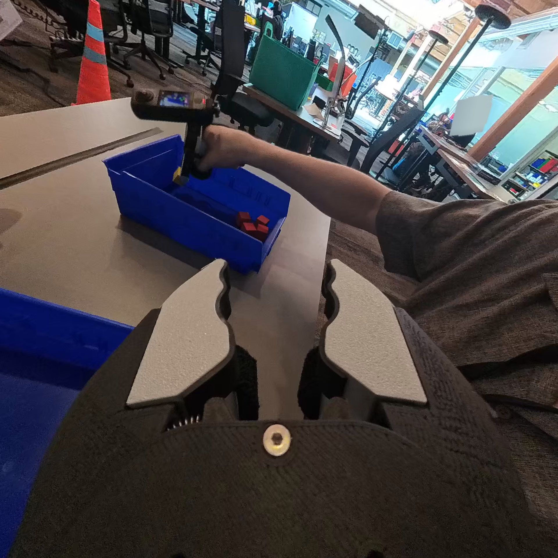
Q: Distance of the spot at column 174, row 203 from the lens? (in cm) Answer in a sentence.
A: The spot at column 174, row 203 is at a depth of 38.2 cm.
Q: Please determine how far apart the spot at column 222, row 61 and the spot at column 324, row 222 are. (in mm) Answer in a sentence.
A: The vector from the spot at column 222, row 61 to the spot at column 324, row 222 has a length of 1924 mm.
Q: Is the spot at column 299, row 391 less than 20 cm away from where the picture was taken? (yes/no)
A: No
